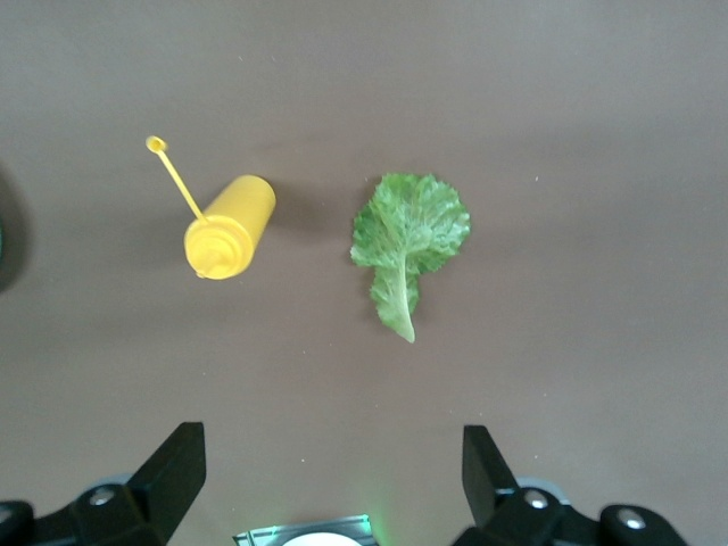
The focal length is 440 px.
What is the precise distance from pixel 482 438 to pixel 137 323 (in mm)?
453

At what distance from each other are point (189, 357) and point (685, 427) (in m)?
0.657

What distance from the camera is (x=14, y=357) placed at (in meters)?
0.491

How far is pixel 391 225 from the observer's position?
432mm

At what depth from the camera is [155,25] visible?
370 mm

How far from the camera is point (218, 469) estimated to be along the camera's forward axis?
578mm

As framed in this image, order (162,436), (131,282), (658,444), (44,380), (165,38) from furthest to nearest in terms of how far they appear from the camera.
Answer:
(658,444) → (162,436) → (44,380) → (131,282) → (165,38)

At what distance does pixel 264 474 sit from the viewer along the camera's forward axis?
58.7 centimetres

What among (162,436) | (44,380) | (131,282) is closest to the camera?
(131,282)

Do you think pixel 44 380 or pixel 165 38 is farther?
pixel 44 380

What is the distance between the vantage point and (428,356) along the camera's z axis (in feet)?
1.720

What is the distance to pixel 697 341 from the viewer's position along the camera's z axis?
0.540 metres

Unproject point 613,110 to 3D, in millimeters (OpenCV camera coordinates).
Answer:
(238, -158, 421)

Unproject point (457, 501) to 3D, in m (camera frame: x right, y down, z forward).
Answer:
(0.131, 0.327, 0.631)

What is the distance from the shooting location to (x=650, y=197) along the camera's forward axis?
0.459 metres

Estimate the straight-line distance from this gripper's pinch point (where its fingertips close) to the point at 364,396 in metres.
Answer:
0.390

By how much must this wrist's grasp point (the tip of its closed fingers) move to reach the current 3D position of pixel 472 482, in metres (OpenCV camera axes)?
(0.043, 0.004, -0.030)

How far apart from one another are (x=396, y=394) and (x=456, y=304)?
139 mm

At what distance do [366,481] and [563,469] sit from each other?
10.98 inches

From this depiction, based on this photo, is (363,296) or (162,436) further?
(162,436)

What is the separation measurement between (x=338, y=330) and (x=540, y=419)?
0.300m

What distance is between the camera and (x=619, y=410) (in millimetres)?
578

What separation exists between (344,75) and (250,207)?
151 mm

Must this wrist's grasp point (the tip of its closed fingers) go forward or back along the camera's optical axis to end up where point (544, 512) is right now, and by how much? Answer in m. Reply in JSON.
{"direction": "back", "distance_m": 0.065}

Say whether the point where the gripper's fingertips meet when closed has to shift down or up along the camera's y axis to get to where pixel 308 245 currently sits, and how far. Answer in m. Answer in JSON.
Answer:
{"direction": "up", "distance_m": 0.090}

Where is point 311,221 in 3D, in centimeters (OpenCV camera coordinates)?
(-5.7, -5.4, 44.8)

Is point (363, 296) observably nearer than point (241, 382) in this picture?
Yes
